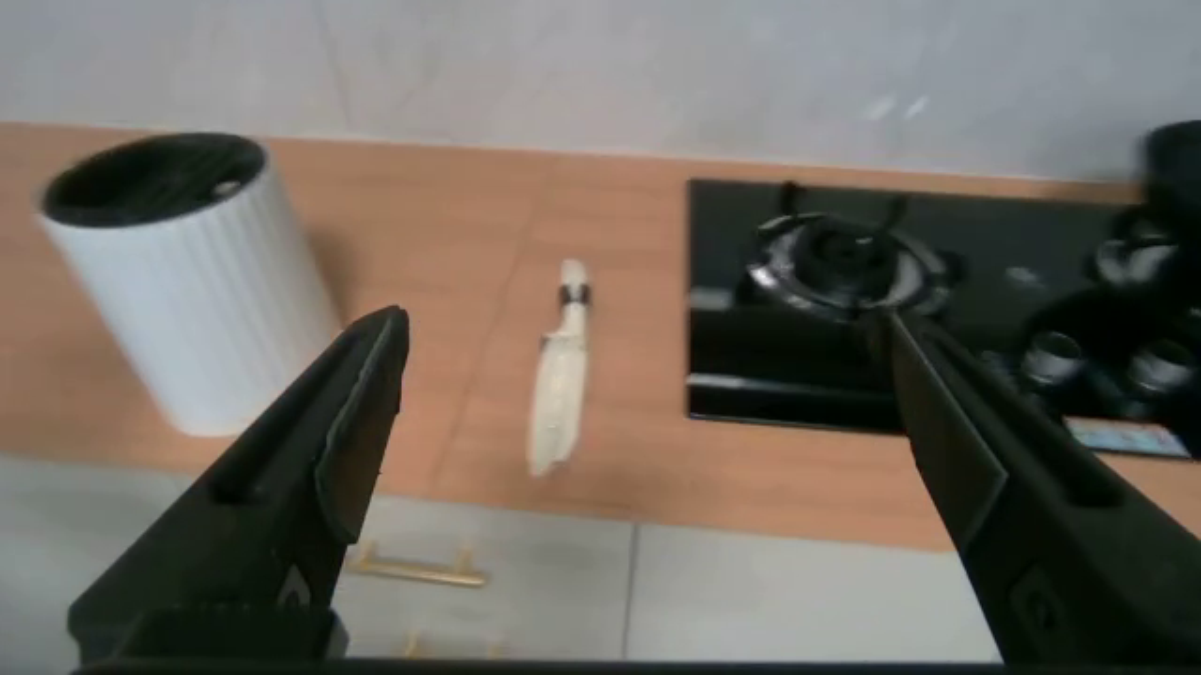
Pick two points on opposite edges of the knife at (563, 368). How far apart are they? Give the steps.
Physical span ≈ 4.2 cm
Edge pixels: (538, 365), (583, 371)
Apparent span = sqrt((583 - 538)^2 + (371 - 365)^2) = 45 px
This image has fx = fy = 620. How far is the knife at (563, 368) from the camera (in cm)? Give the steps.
Depth = focal length * physical span / apparent span = 620 * 4.2 / 45 = 57.9 cm
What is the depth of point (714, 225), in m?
0.774
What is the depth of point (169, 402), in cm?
48.0
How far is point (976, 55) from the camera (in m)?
0.799
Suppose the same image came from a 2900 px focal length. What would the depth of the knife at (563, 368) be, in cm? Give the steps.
Depth = focal length * physical span / apparent span = 2900 * 4.2 / 45 = 270.7 cm
